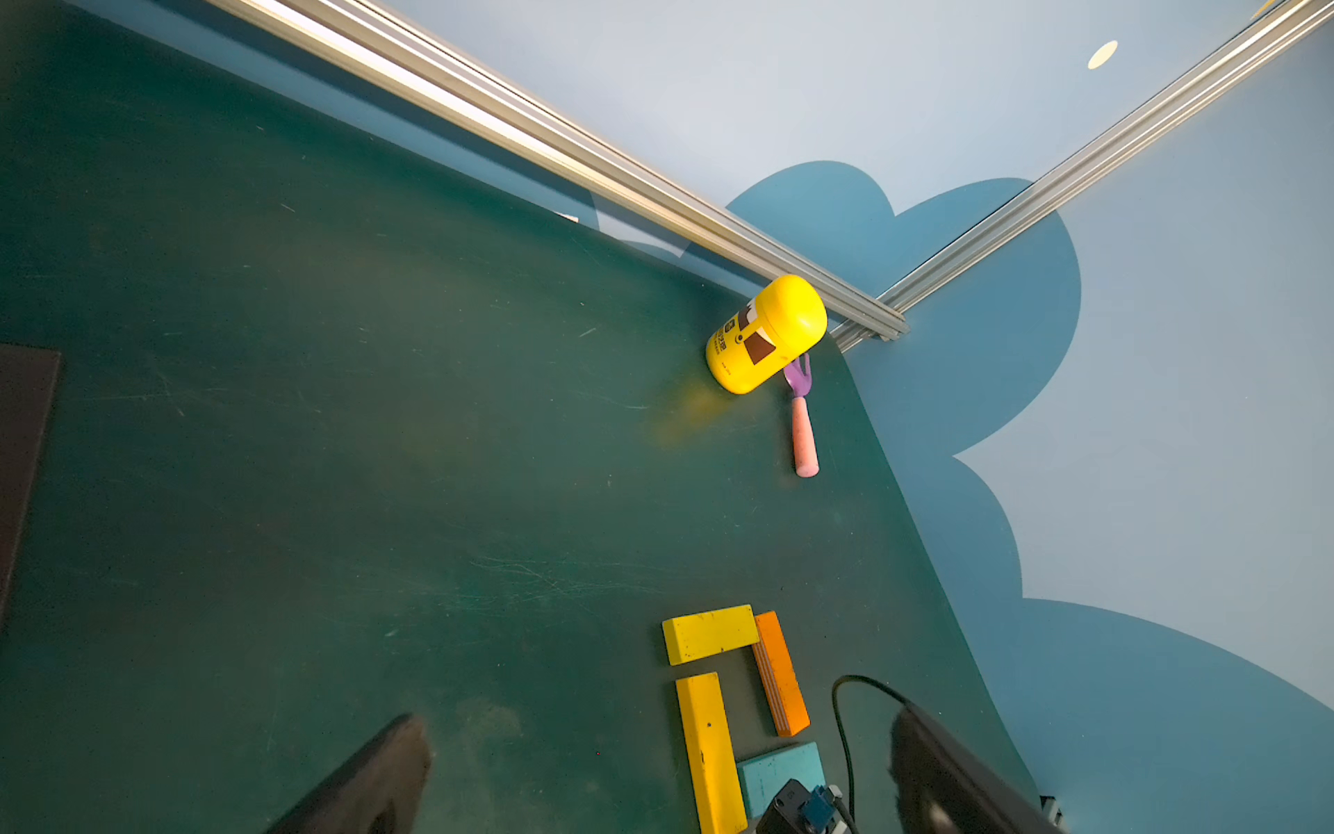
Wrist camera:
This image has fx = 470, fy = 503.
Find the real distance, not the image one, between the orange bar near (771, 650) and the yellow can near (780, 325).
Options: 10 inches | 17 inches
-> 10 inches
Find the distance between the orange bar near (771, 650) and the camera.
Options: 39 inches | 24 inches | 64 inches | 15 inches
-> 15 inches
